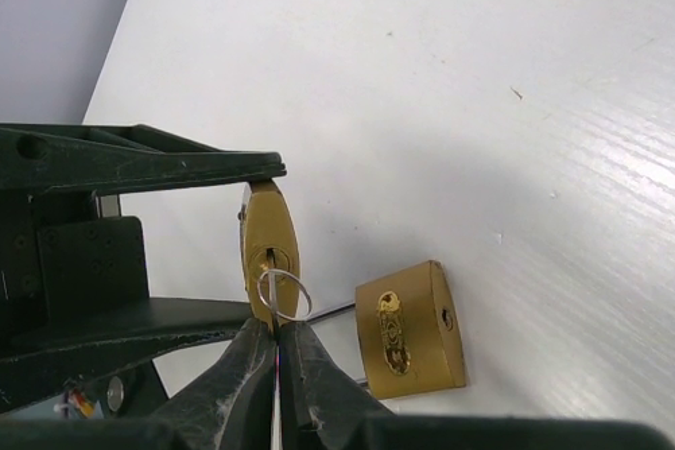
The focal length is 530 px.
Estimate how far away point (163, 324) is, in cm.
18.5
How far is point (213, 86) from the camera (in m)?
0.42
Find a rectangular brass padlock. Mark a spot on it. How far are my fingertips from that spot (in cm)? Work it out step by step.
Where the fingertips would meet: pixel (277, 330), depth ≈ 14.9 cm
Rectangular brass padlock: pixel (404, 309), depth ≈ 23.8 cm
Ahead = object depth − fingertip depth = 23.8 − 14.9 = 8.9 cm
Right of the fingertips ≈ 5.6 cm
Down from the fingertips ≈ 0.2 cm
Straight-line distance = √(ahead² + right² + down²) = √(8.9² + 5.6² + 0.2²) = 10.5 cm
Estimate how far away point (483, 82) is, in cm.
24.1
